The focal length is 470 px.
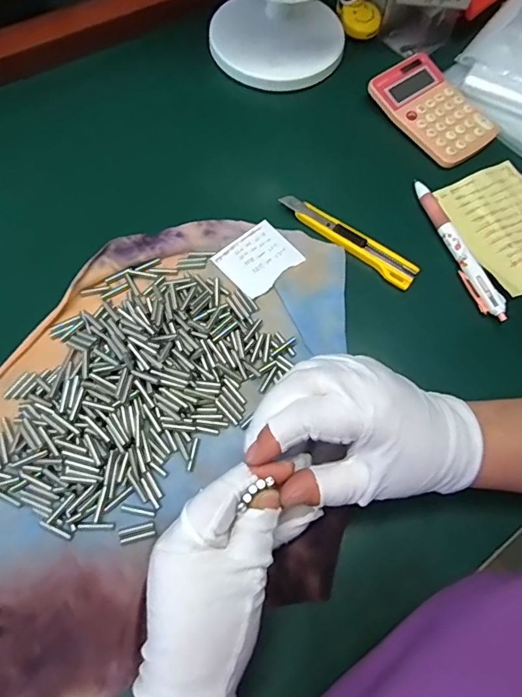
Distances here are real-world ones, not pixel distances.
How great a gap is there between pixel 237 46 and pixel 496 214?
299mm

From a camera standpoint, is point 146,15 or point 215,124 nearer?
point 146,15

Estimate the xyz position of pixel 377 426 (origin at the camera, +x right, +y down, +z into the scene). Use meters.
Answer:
(0.062, 0.041, 0.248)

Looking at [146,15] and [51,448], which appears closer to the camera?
[51,448]

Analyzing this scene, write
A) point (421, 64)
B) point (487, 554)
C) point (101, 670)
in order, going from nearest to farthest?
point (101, 670), point (487, 554), point (421, 64)

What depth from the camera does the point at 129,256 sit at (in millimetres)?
373

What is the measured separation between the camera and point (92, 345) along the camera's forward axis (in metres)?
0.344

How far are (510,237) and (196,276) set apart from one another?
275 mm

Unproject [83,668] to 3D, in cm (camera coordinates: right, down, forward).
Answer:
(-10.4, 18.8, 27.6)

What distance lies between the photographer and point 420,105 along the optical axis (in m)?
0.445

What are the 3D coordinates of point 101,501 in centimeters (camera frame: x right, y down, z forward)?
(-10.4, 10.0, 30.7)

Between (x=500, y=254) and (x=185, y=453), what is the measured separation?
1.023 feet

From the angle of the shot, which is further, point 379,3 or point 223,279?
point 379,3

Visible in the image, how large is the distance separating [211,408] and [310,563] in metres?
0.121

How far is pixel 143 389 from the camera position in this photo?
32.9cm

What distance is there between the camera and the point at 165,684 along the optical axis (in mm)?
219

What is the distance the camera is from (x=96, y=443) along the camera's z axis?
0.313 meters

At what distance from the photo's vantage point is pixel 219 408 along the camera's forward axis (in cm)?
33.4

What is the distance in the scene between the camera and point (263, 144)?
0.549 m

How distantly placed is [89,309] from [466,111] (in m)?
0.389

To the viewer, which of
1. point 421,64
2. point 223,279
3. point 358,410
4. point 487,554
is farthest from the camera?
point 421,64

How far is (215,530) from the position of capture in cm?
24.3

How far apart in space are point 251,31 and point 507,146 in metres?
0.278
